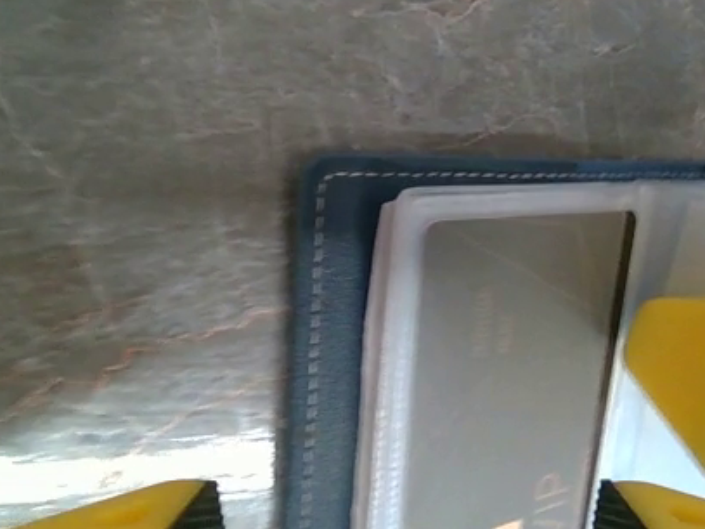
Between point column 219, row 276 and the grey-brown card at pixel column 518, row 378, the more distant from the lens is the grey-brown card at pixel column 518, row 378.
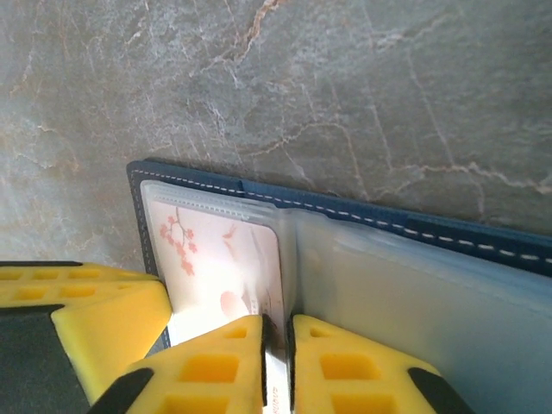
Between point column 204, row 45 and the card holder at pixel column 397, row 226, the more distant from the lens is point column 204, row 45.
